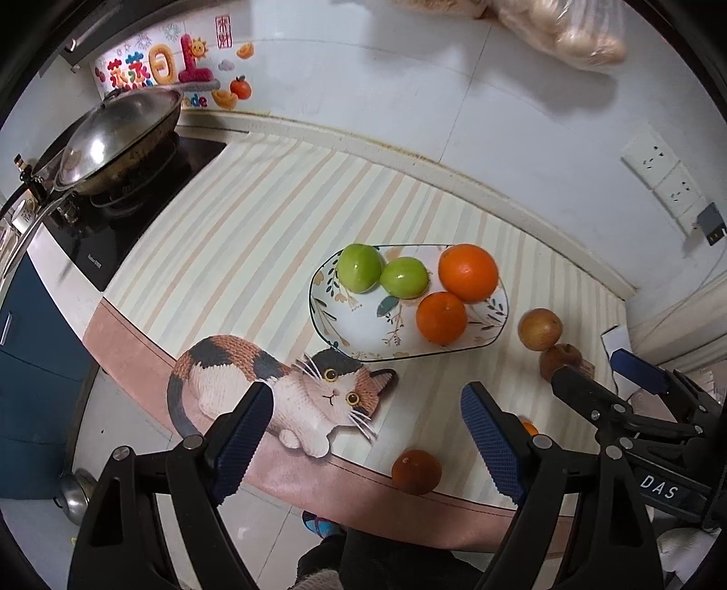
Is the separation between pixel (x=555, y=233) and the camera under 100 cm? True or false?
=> True
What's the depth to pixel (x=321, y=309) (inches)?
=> 13.7 in
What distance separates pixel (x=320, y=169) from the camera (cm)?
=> 47.5 cm
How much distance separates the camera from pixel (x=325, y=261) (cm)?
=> 39.8 cm
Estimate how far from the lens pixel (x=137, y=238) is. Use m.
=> 0.375 m
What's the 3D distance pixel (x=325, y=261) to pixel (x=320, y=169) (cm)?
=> 20.9 cm
